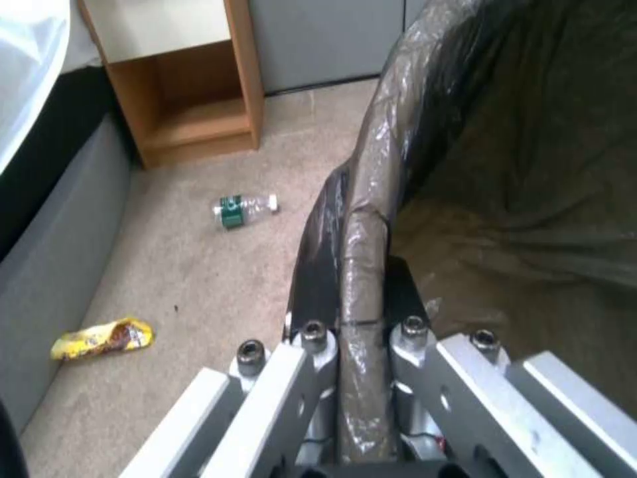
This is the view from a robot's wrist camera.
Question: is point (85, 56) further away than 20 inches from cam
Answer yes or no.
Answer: yes

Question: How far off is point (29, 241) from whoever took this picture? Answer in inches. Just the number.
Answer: 25.5

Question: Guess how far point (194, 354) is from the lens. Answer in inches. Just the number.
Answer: 26.3

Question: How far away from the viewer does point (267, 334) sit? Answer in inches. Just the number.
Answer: 26.6

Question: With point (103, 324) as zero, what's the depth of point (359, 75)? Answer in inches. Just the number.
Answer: 22.3

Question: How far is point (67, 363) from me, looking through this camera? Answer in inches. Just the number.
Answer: 27.1

